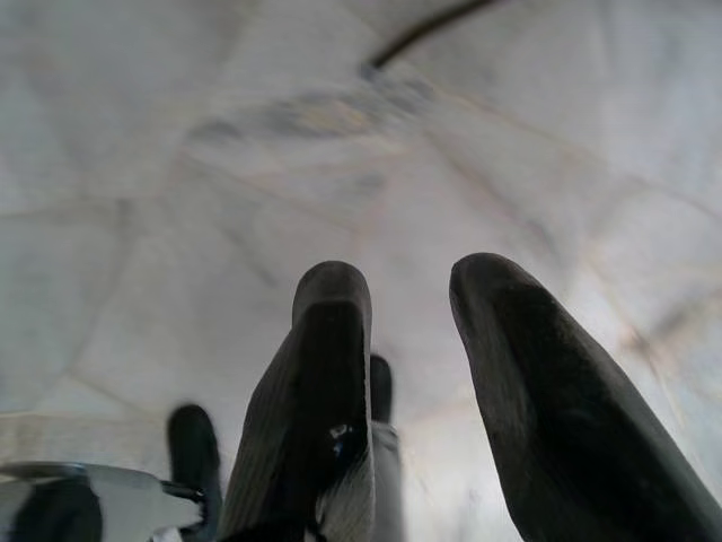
Work out which of the surface at (505,206) and the surface at (161,110) is closer to the camera. Answer: surface at (505,206)
Camera-wise, the surface at (474,480) or the surface at (297,326), which is closer? Answer: surface at (297,326)
distance camera the surface at (99,492)
Answer in cm. Answer: 34.9
The surface at (159,41) is how far from the camera? Answer in cm. Answer: 83.9
What distance separates the surface at (440,428) from the camera? Answer in cm. Answer: 63.4
How far off is the surface at (505,206) from the surface at (297,326)? Answer in cm. Answer: 63.6
